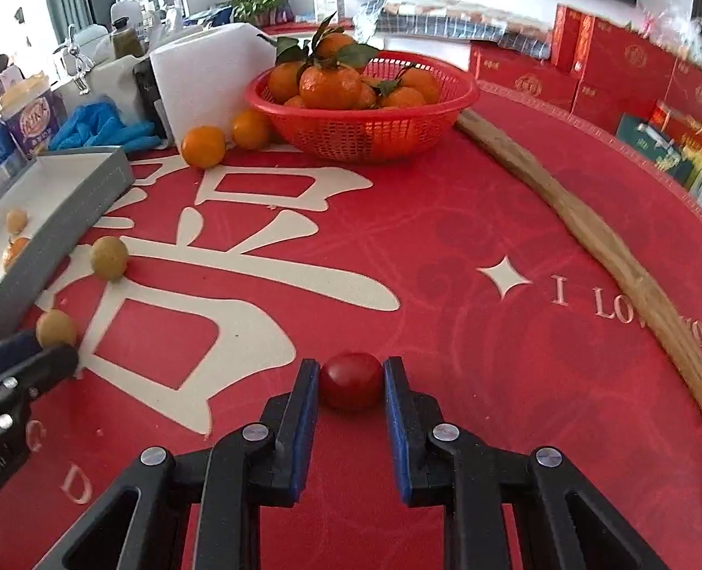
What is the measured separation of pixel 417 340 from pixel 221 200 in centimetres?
15.1

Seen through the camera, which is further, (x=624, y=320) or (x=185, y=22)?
(x=185, y=22)

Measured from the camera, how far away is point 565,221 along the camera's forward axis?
17.6 centimetres

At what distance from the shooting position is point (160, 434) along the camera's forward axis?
0.374ft

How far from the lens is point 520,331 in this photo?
0.449 ft

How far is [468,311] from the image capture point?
145 mm

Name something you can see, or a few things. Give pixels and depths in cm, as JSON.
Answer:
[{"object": "small glossy red cherry tomato", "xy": [352, 381], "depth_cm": 10.9}, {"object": "long wooden stick", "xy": [623, 263], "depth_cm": 14.7}]

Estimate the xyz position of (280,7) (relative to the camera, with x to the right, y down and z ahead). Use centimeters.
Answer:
(-38.0, -148.4, 133.6)

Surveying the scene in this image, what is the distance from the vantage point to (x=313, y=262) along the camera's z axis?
0.548 ft

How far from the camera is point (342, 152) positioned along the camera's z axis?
202mm

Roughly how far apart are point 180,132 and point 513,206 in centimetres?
25.2

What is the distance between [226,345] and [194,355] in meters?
0.02

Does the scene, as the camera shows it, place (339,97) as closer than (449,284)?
No

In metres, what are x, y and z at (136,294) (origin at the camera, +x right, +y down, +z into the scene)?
(-0.118, 0.005, 0.160)

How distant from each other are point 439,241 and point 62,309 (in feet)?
0.76

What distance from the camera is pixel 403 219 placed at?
183 millimetres

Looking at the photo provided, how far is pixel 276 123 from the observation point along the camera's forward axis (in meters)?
0.20

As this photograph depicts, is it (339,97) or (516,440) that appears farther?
(339,97)
